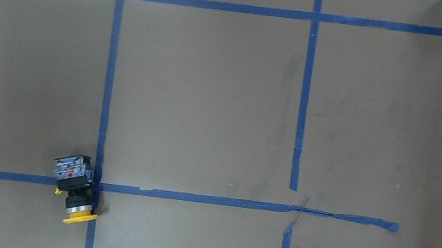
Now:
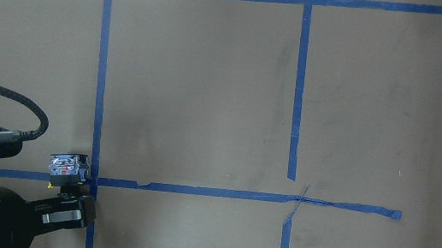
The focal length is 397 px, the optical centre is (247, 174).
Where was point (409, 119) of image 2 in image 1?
[408, 135]
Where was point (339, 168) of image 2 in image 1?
[340, 180]
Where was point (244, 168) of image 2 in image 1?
[247, 177]
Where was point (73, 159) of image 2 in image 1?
[78, 161]
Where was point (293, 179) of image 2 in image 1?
[295, 189]
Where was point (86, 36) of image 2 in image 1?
[94, 41]
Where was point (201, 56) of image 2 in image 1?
[208, 66]
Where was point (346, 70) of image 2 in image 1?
[349, 86]
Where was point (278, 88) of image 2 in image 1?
[283, 100]
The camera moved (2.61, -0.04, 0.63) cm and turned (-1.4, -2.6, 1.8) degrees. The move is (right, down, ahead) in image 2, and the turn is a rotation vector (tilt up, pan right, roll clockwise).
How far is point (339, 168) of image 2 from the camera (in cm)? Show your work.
In image 1: (340, 180)
Lens distortion: small
Corrected for the turn = (340, 180) rotated by (1.4, 2.6, -1.8) degrees = (359, 167)
Shift in x = 359 − 339 = 20 px
Pixels from centre = 359 − 247 = 112 px
Depth = (focal length × move right − pixels from centre × move ahead) / shift = (397 × 2.61 − 112 × 0.63) / 20 = (1036.17 − 70.56) / 20 = 965.61 / 20 = 48.3 cm
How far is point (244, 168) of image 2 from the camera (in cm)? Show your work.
In image 1: (247, 177)
Lens distortion: small
Corrected for the turn = (247, 177) rotated by (1.4, 2.6, -1.8) degrees = (265, 167)
Shift in x = 265 − 244 = 21 px
Pixels from centre = 265 − 247 = 18 px
Depth = (focal length × move right − pixels from centre × move ahead) / shift = (397 × 2.61 − 18 × 0.63) / 21 = (1036.17 − 11.34) / 21 = 1024.83 / 21 = 48.8 cm
